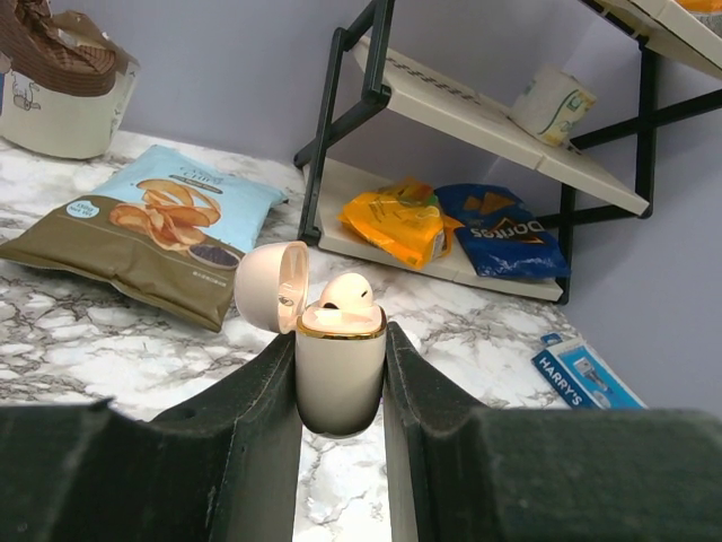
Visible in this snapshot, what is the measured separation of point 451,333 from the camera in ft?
1.988

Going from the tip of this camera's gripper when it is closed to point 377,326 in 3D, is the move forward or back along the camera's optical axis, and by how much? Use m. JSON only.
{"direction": "back", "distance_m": 0.026}

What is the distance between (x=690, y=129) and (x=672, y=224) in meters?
0.153

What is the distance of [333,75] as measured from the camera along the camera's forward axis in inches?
24.24

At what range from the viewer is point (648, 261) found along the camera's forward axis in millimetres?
742

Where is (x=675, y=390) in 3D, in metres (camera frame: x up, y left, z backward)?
(-0.182, -0.499, -0.701)

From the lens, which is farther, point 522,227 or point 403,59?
point 522,227

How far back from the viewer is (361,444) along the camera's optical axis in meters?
0.412

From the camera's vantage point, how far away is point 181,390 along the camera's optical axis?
37.2 cm

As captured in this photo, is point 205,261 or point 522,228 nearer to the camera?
point 205,261

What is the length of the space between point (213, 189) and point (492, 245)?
0.458m

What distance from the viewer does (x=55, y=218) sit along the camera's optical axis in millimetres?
401

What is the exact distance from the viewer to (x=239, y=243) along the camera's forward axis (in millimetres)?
470

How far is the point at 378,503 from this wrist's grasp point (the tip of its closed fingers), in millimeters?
288

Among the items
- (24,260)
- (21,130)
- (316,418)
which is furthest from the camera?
(21,130)

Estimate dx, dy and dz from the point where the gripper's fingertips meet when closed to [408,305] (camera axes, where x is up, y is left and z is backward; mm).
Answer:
(-21, -68, -460)

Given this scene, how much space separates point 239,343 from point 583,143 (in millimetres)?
732

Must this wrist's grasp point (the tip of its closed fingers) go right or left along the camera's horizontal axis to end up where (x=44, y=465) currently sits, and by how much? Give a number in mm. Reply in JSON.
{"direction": "left", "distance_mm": 16}

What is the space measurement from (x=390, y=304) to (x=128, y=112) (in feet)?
1.479

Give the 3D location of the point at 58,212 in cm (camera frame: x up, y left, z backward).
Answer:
(5.9, 28.5, -40.7)

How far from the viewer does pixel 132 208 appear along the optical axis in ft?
1.459

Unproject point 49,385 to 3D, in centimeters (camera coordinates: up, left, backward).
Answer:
(-8.2, 23.6, -32.7)

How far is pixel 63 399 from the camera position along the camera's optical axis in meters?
0.325

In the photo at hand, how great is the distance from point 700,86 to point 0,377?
0.947 m

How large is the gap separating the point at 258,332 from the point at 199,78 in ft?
1.290

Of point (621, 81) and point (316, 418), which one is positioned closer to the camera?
point (316, 418)

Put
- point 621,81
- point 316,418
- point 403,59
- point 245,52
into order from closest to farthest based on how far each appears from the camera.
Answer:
point 316,418 → point 245,52 → point 403,59 → point 621,81
